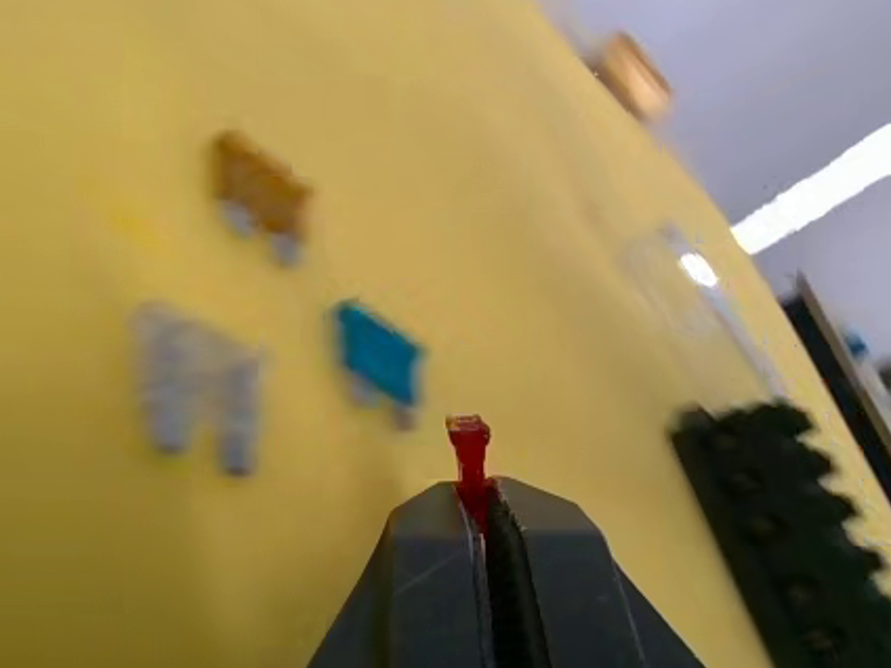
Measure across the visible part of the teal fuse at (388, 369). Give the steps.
Physical size ≈ 2.1 cm
Opposite edges: (338, 330), (419, 394)
Apparent size = √((419 − 338)² + (394 − 330)²) = 103 px
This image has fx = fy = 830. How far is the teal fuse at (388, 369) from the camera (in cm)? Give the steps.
Depth = focal length × physical size / apparent size = 830 × 2.1 / 103 = 16.9 cm
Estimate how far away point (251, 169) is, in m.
0.158
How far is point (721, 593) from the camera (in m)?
0.259
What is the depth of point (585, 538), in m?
0.077
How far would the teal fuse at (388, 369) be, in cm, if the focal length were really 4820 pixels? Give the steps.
Depth = focal length × physical size / apparent size = 4820 × 2.1 / 103 = 98.3 cm
